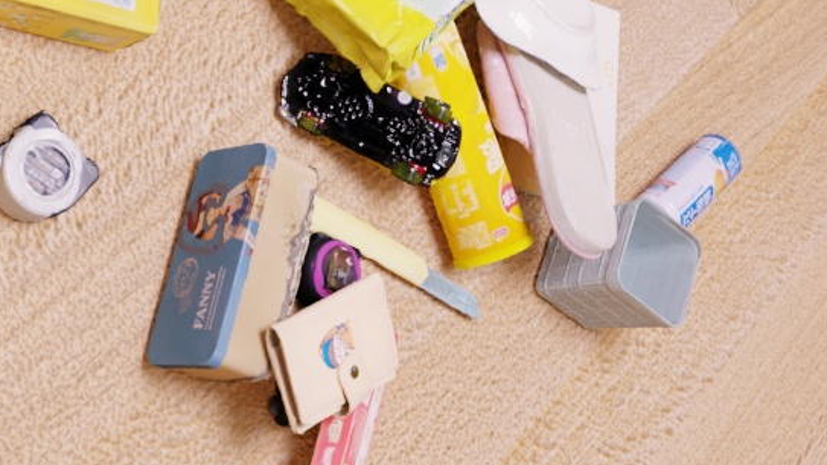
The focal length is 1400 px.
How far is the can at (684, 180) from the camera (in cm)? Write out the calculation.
Edge pixels: (731, 141), (662, 211)
Physical size across the view ≈ 9.5 cm
Apparent size = √((731 − 662)² + (211 − 141)²) = 98 px
Depth = focal length × physical size ÷ apparent size = 1400 × 9.5 ÷ 98 = 135.7 cm
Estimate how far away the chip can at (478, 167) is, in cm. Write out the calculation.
Edge pixels: (431, 42), (505, 260)
Physical size across the view ≈ 19.4 cm
Apparent size = √((505 − 431)² + (260 − 42)²) = 230 px
Depth = focal length × physical size ÷ apparent size = 1400 × 19.4 ÷ 230 = 118.1 cm
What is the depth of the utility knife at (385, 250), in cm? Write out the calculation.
Edge pixels: (313, 212), (478, 305)
Physical size across the view ≈ 15.6 cm
Apparent size = √((478 − 313)² + (305 − 212)²) = 189 px
Depth = focal length × physical size ÷ apparent size = 1400 × 15.6 ÷ 189 = 115.6 cm
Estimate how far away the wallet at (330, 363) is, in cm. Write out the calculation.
Edge pixels: (379, 274), (294, 432)
Physical size across the view ≈ 12.9 cm
Apparent size = √((379 − 294)² + (432 − 274)²) = 179 px
Depth = focal length × physical size ÷ apparent size = 1400 × 12.9 ÷ 179 = 100.9 cm
